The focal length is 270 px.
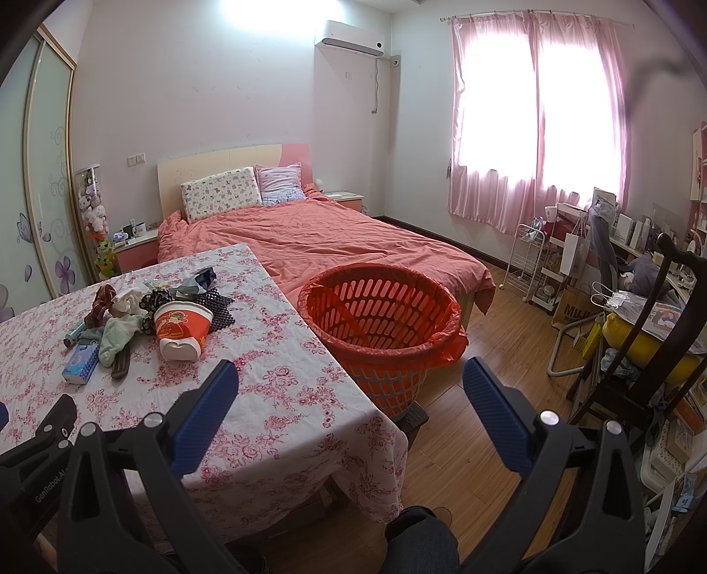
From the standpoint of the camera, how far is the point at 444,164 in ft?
8.454

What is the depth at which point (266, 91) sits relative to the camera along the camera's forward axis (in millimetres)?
2014

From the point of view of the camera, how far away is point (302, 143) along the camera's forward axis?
8.168 ft

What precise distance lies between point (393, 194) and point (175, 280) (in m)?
3.144

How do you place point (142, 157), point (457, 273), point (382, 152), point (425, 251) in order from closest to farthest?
point (457, 273)
point (425, 251)
point (142, 157)
point (382, 152)

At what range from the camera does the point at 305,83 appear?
2.189m

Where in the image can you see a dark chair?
(671,341)

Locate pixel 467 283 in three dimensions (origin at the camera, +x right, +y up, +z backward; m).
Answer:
(0.540, 0.023, -1.194)

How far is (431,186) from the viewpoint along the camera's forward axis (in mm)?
2801

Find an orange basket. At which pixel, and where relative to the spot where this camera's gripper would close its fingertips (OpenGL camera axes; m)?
[380,327], offset (0.067, -0.055, -0.507)

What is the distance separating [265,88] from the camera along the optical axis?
199.4 centimetres

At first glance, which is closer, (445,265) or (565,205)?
(445,265)

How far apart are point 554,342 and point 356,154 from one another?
277.4 centimetres

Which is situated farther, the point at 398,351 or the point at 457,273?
the point at 457,273

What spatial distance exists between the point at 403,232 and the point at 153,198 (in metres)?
2.121

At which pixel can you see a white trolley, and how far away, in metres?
[526,261], 2.030 metres

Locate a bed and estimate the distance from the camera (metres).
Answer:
(336,247), 1.367 metres

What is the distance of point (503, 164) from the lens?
2.016 metres

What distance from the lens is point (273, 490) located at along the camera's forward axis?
226mm

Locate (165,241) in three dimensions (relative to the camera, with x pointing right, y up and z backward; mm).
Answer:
(-1250, 317, -1489)

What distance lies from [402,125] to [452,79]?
88.1 cm
